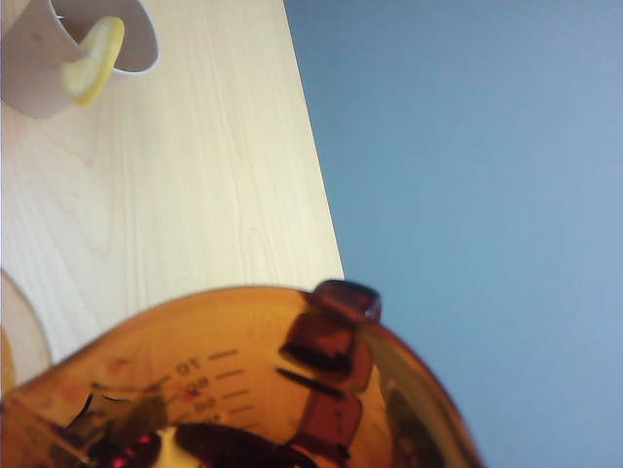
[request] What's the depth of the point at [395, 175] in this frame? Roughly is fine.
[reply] Approximately 24 inches
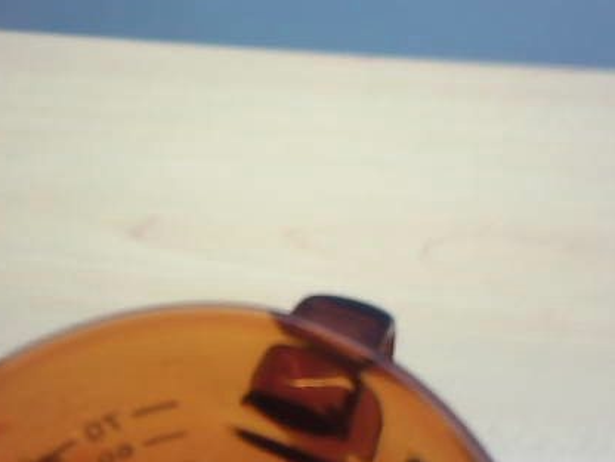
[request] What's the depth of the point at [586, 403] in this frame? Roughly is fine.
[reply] Approximately 9 inches
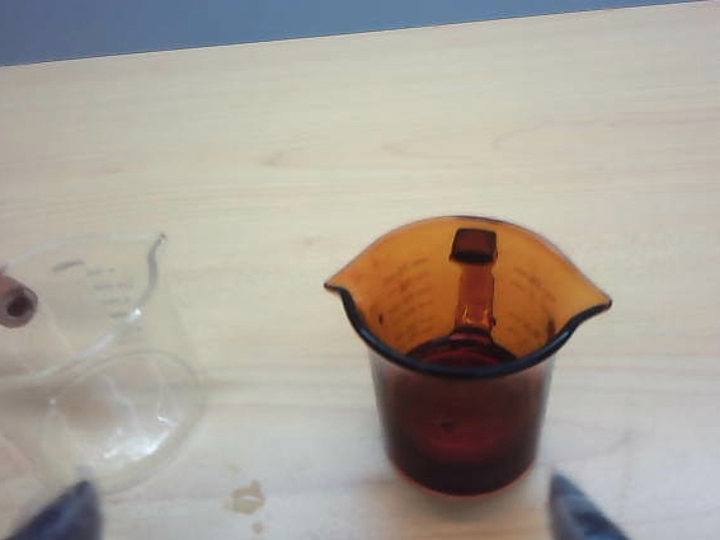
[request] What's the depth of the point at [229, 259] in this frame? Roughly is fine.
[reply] Approximately 10 inches
